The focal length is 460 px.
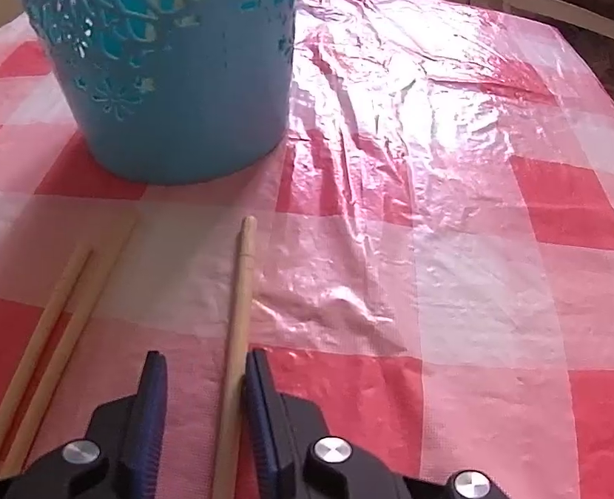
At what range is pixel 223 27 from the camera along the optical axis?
0.14 metres

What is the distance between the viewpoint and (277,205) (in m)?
0.18

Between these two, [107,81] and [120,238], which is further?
[120,238]

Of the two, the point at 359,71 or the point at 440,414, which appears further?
the point at 359,71

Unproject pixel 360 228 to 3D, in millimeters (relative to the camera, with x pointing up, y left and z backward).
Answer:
(8, -20, -171)

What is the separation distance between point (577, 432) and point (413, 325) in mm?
68

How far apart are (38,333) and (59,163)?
9.8 centimetres

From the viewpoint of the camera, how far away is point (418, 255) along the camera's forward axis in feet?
0.54

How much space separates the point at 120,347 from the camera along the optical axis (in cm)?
13.2

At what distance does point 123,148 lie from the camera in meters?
0.17

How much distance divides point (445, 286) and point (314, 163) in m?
0.08

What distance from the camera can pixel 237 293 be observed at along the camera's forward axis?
5.85 inches

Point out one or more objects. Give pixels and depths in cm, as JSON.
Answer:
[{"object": "table", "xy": [467, 219], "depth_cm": 17.7}]

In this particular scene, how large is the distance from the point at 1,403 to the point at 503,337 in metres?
0.16

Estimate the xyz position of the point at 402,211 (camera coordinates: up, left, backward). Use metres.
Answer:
(0.015, -0.038, -0.178)

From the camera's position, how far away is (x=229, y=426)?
11.7cm

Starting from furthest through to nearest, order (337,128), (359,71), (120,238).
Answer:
1. (359,71)
2. (337,128)
3. (120,238)

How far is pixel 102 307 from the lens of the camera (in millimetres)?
141
